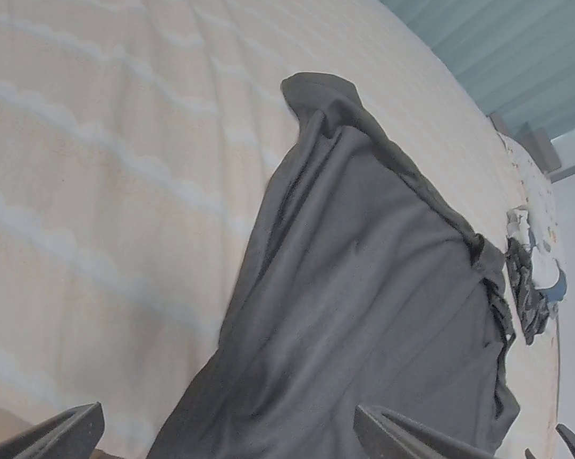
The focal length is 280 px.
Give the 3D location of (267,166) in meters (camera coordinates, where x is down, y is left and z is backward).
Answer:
(-0.052, 0.016, -0.231)

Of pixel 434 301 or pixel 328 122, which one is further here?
pixel 434 301

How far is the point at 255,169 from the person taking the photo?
221 millimetres

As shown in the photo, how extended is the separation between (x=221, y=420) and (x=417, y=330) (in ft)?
0.73

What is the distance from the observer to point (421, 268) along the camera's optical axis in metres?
0.31

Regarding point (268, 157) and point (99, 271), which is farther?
point (268, 157)

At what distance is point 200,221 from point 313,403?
0.482ft

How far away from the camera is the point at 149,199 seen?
162 millimetres

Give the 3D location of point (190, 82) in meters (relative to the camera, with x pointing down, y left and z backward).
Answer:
(-0.128, 0.076, -0.215)

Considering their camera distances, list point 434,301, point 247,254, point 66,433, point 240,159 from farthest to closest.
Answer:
1. point 434,301
2. point 240,159
3. point 247,254
4. point 66,433

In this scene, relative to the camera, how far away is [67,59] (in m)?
0.16

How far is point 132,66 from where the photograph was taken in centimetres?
18.8

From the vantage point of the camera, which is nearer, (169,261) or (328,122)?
(169,261)

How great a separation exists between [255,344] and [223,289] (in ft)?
0.13

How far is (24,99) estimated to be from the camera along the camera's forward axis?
0.13 m

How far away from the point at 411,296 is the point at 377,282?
0.07 meters

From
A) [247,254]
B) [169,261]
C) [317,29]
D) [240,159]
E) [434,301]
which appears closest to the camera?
[169,261]

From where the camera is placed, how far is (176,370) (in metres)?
0.14

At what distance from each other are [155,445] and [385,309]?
212 mm

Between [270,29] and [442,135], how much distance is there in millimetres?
429

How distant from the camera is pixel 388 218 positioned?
0.30 meters

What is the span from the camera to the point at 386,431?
6.9 cm

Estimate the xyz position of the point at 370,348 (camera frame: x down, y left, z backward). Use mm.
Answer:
(95, -72, -216)
